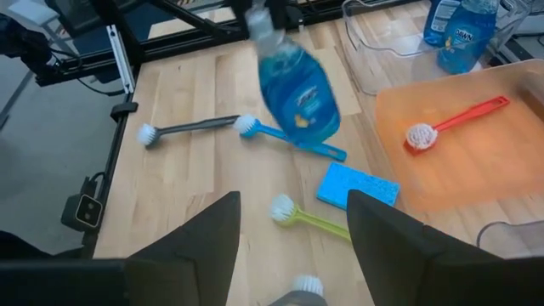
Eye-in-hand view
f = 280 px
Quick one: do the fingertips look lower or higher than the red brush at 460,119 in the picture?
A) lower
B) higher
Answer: A
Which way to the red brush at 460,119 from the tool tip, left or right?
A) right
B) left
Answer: A
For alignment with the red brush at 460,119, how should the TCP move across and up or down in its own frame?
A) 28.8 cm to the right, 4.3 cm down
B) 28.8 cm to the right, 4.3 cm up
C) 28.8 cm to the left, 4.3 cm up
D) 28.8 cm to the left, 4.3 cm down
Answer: A
